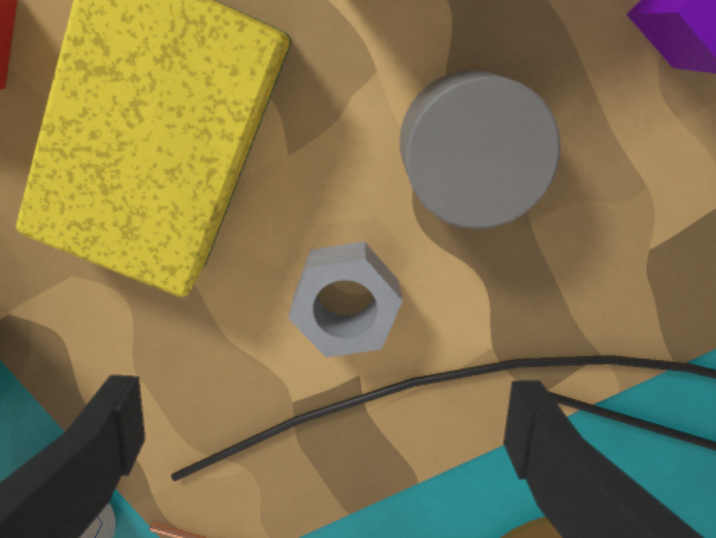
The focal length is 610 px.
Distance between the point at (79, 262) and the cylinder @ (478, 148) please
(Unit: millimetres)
approximately 165 millimetres
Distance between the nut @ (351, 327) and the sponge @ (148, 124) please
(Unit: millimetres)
approximately 109 millimetres
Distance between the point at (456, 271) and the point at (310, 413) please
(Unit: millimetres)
approximately 91 millimetres
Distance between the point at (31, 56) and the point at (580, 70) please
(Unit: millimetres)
approximately 199 millimetres
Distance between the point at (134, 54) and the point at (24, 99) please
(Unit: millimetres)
approximately 64 millimetres
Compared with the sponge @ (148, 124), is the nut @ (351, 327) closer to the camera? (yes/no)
no
